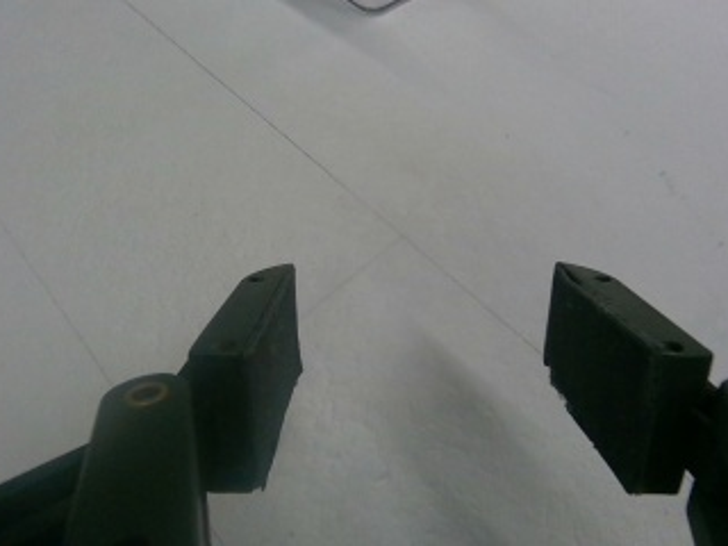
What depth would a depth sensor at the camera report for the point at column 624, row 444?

About 7.6 cm.

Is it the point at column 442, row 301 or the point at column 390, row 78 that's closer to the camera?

The point at column 442, row 301.

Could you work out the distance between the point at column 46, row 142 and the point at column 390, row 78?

About 13.1 cm.

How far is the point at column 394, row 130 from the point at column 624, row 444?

About 13.8 cm.

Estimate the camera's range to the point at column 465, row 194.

About 16.9 cm.

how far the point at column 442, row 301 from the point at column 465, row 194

About 4.2 cm.

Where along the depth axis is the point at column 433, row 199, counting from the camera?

About 16.8 cm.

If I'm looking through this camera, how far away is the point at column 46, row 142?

About 18.2 cm.

